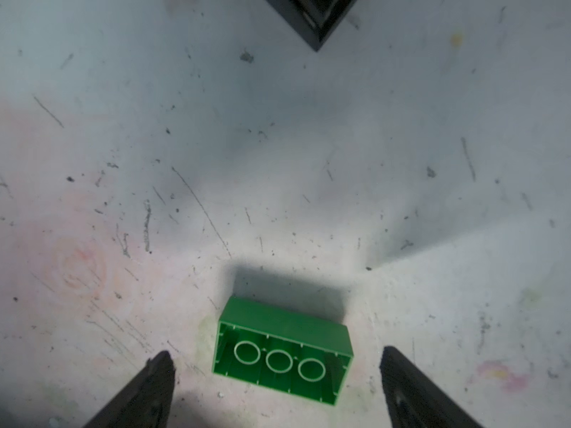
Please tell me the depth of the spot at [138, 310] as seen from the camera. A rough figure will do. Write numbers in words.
One hundred forty-four millimetres
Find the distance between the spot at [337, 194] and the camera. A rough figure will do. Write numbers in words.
One hundred seventeen millimetres
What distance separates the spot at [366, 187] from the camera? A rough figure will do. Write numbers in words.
One hundred fifteen millimetres
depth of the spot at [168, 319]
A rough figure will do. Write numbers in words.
One hundred forty-three millimetres
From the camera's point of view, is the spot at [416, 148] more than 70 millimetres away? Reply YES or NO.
YES
